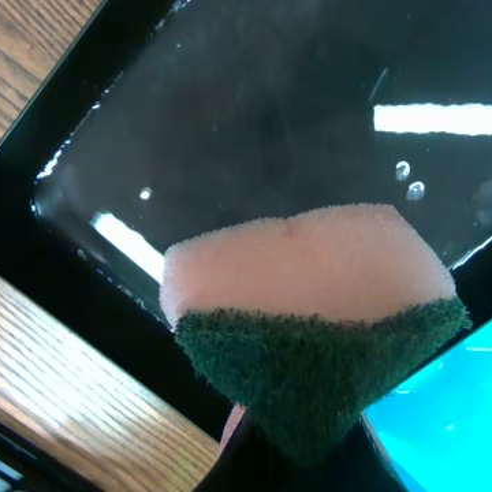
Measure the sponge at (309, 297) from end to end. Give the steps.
Real size: about 4.7 cm
Endpoints: (212, 385), (400, 216)
Size in the image = sqrt((400 - 212)^2 + (385 - 216)^2) = 253 px
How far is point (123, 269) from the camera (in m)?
0.226
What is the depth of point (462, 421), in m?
0.255
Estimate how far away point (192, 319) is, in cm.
6.7
